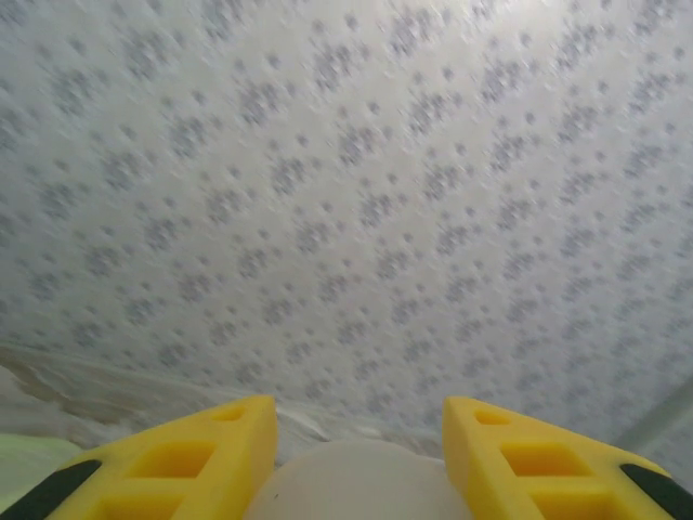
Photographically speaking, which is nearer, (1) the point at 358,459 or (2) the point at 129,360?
(1) the point at 358,459

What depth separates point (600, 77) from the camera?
18.83 inches

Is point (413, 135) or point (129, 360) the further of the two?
point (129, 360)

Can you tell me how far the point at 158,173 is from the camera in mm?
482

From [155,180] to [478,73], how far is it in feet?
1.25

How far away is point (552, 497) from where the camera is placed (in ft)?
0.19

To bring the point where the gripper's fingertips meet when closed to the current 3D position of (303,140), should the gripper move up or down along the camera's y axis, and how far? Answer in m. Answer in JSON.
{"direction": "up", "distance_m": 0.171}

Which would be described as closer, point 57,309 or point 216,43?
point 216,43

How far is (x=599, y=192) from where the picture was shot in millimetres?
557

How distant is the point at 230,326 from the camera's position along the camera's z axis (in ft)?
2.00

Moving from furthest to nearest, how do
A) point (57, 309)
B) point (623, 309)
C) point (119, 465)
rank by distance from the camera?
point (623, 309) → point (57, 309) → point (119, 465)

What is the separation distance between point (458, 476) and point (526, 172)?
0.52m

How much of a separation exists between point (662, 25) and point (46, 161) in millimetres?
689

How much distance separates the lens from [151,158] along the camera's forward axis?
47.1 centimetres

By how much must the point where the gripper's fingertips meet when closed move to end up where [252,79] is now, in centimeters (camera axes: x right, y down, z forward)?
(-10.4, -22.3, 34.6)

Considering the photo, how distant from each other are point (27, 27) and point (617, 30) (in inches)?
23.41

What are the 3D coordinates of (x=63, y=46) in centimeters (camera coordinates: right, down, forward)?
(-27.8, -20.7, 40.5)

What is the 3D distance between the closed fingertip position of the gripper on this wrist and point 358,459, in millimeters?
14

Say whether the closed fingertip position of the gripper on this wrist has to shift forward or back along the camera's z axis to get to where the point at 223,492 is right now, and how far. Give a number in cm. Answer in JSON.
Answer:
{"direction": "back", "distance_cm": 3.2}

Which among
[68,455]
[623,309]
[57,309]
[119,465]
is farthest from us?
[623,309]

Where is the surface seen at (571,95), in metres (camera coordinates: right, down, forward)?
(0.253, -0.190, 0.486)

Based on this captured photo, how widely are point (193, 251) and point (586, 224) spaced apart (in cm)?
52.9

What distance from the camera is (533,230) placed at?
577 millimetres

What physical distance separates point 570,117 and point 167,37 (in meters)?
0.45

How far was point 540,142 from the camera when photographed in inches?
20.14

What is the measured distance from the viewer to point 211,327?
1.989ft

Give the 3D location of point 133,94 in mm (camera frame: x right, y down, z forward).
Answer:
(-225, -171, 435)
